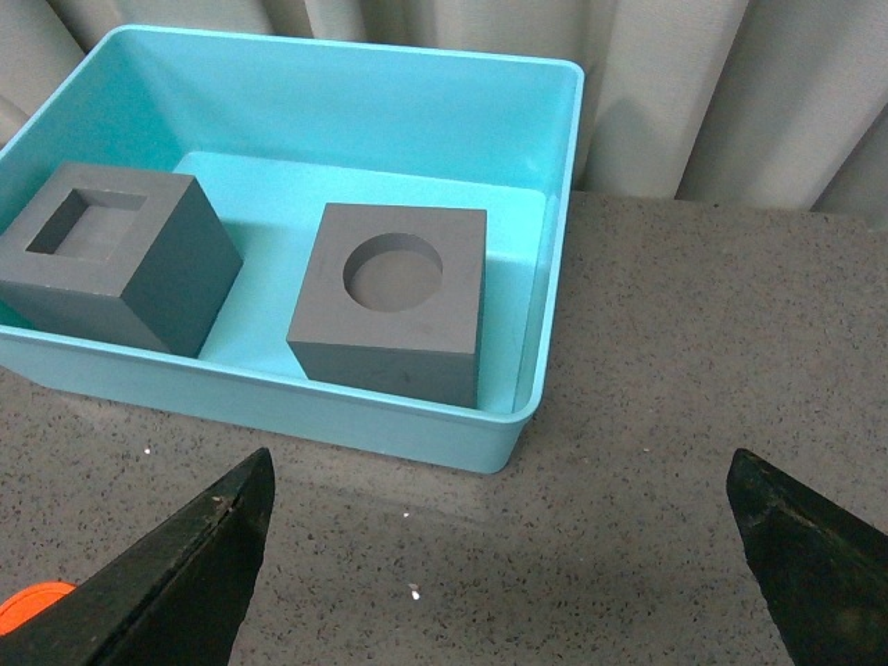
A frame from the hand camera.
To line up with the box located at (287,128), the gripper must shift left.
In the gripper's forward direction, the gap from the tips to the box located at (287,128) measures 36 centimetres.
